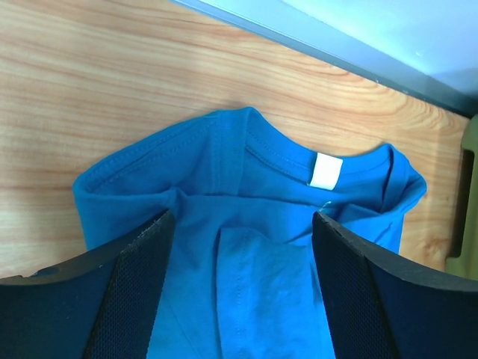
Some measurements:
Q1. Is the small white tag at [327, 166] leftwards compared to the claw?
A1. no

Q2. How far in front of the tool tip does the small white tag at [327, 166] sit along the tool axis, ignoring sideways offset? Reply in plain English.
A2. To be level with the small white tag at [327, 166], the gripper must still advance 6.0 centimeters.

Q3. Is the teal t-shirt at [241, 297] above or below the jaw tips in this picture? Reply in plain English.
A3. In the picture, the teal t-shirt at [241, 297] is below the jaw tips.

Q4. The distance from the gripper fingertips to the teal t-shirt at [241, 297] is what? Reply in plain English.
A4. Straight-line range from the fingertips to the teal t-shirt at [241, 297]: 4.9 centimeters.

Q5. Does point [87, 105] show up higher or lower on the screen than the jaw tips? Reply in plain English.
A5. Point [87, 105] is higher in the picture.

